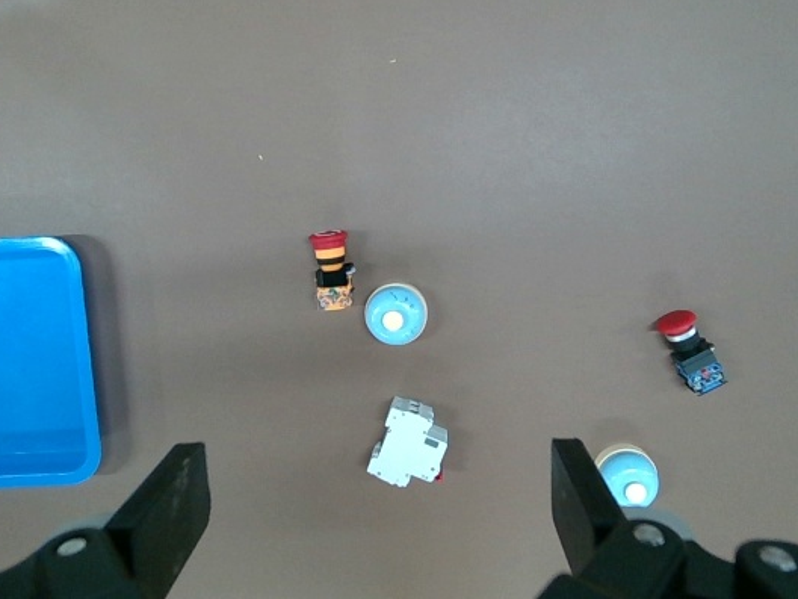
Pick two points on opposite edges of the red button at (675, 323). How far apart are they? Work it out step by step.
Actual span: about 3.5 cm
Endpoints: (656, 323), (694, 323)
Apparent span = 694 - 656 = 38 px
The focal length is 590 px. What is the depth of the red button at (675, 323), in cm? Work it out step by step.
Depth = focal length * actual span / apparent span = 590 * 3.5 / 38 = 54.3 cm
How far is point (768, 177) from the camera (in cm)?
57.8
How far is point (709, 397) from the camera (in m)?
0.601
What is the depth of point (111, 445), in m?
0.641
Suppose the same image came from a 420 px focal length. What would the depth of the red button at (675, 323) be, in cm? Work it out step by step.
Depth = focal length * actual span / apparent span = 420 * 3.5 / 38 = 38.7 cm
